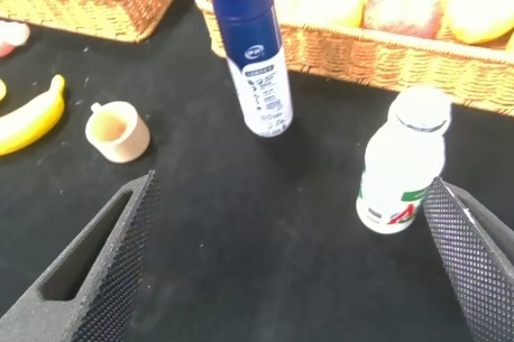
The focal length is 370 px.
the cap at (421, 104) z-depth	20.4 centimeters
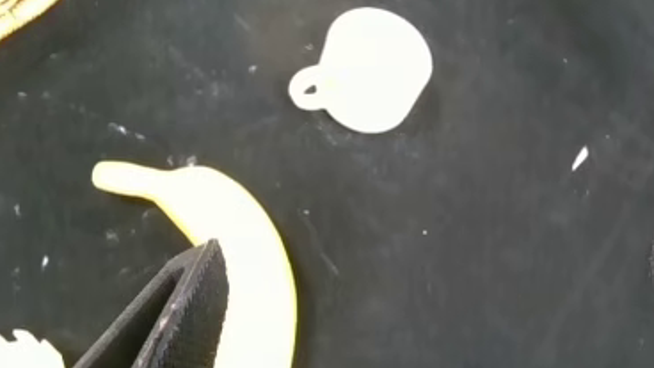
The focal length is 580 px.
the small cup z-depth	28.5 centimeters
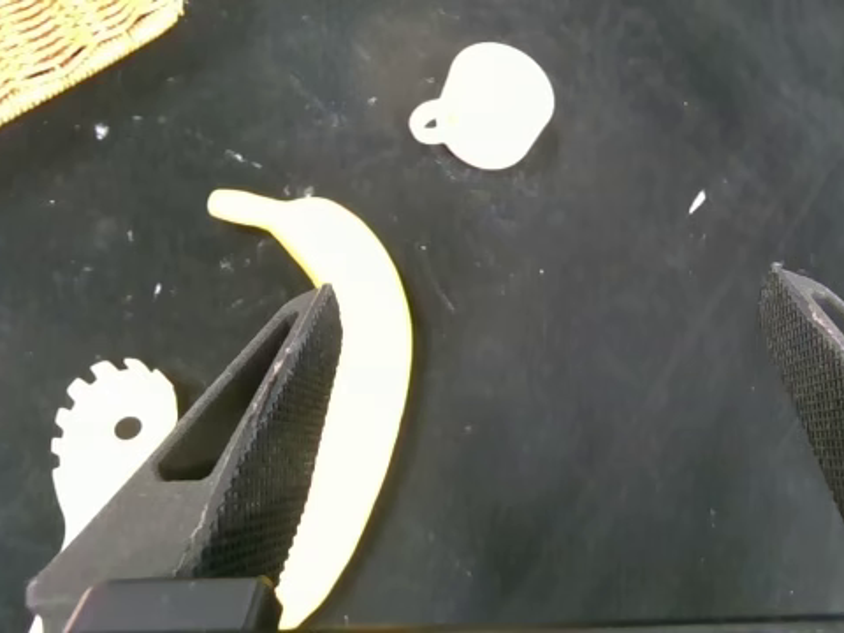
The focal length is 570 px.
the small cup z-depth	27.9 centimeters
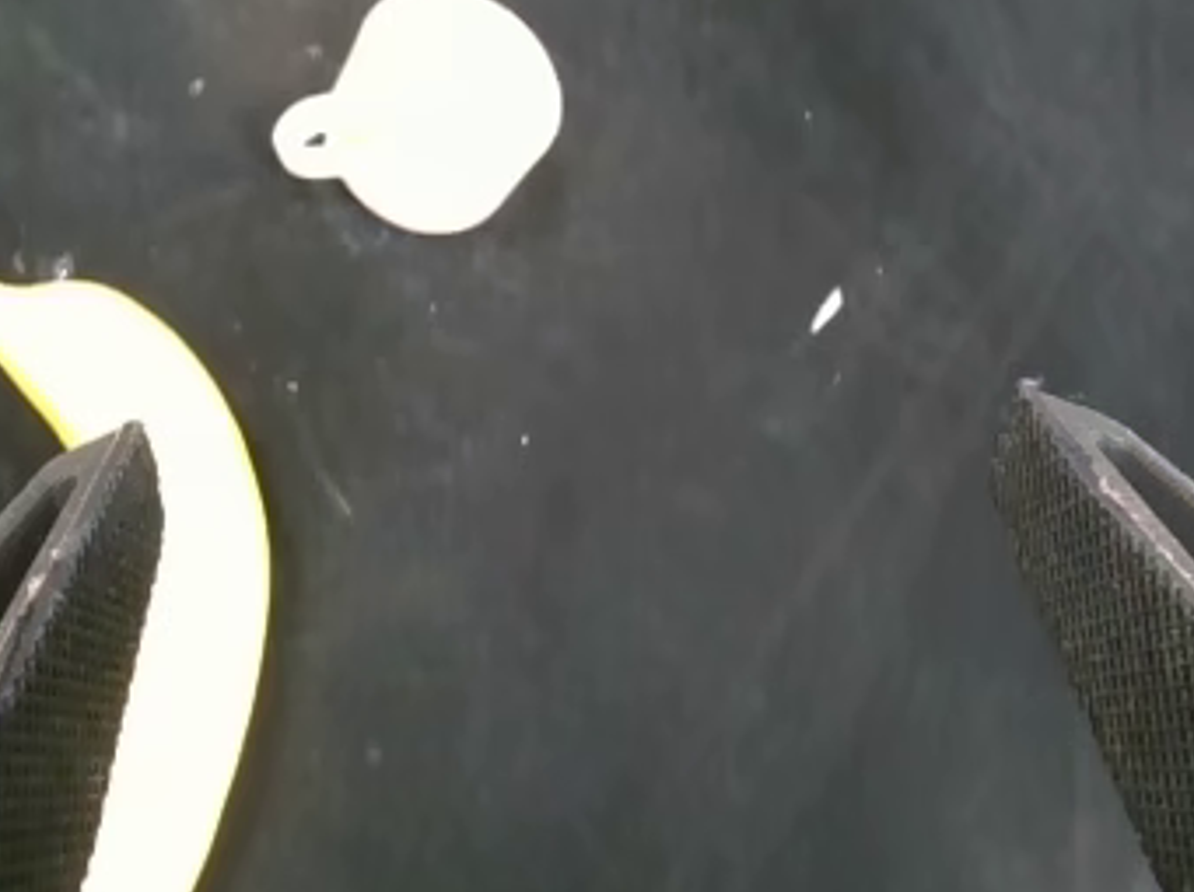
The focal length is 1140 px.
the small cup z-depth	28.1 centimeters
